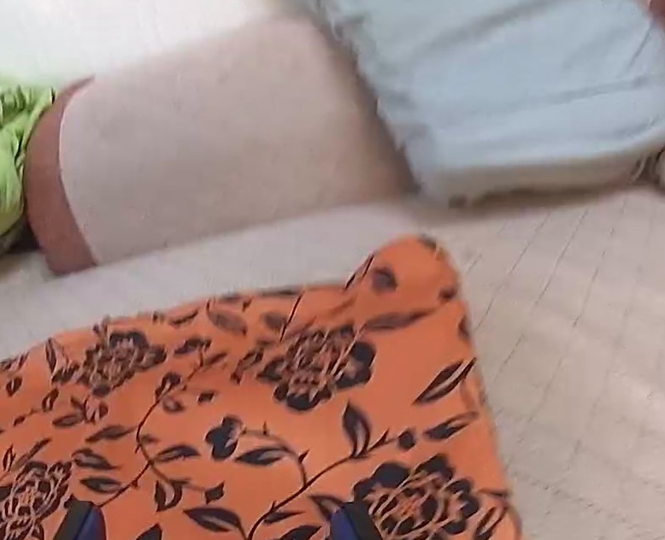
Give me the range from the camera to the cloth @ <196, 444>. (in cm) 29.8 centimetres
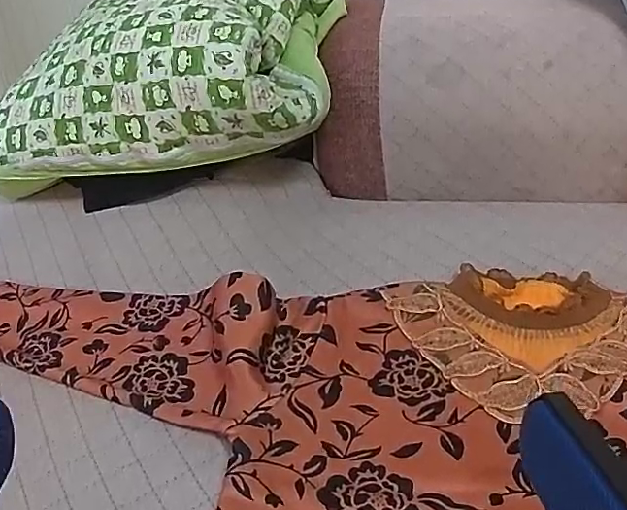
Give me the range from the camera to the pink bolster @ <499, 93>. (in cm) 73.0 centimetres
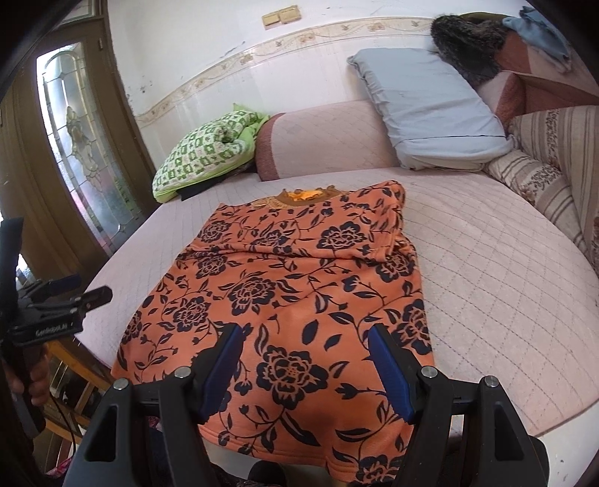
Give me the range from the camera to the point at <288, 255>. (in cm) 38.3 centimetres
